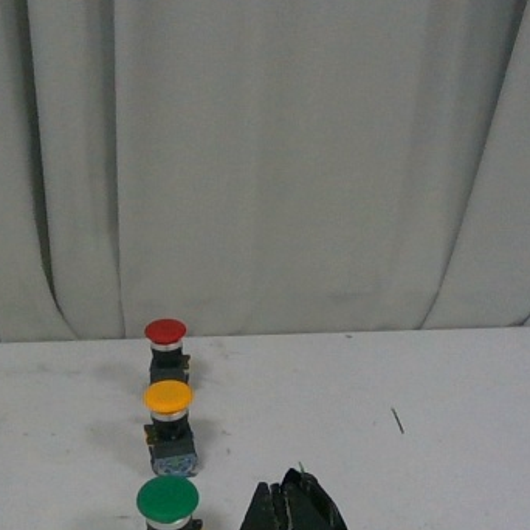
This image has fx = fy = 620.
If the camera faces along -z, as in OpenGL, which would have the smaller z coordinate, the green button at pixel (168,499) or the red-capped button at pixel (165,332)?

The red-capped button

If the right half of the photo were blacked out, could you still see the yellow button at pixel (168,395)?

Yes

Is a rightward sweep from the image centre the one that risks meeting the red-capped button at pixel (165,332)?

No

Someone ordered these by distance from the lens, farthest first: the green button at pixel (168,499), then the red-capped button at pixel (165,332). Is that wrong or correct?

Wrong

